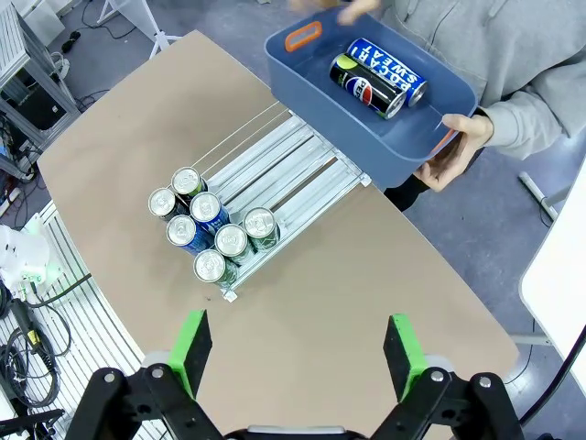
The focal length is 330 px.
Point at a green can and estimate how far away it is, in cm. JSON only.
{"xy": [261, 226], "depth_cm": 51.4}
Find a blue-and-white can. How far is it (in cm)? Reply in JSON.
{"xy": [377, 60], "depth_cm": 43.2}
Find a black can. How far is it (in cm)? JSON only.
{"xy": [383, 96], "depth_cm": 42.2}
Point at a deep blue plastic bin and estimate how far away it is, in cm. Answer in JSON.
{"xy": [351, 123], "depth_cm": 38.6}
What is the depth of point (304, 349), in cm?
60.4
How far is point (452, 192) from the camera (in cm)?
164.9
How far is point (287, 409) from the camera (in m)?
0.575
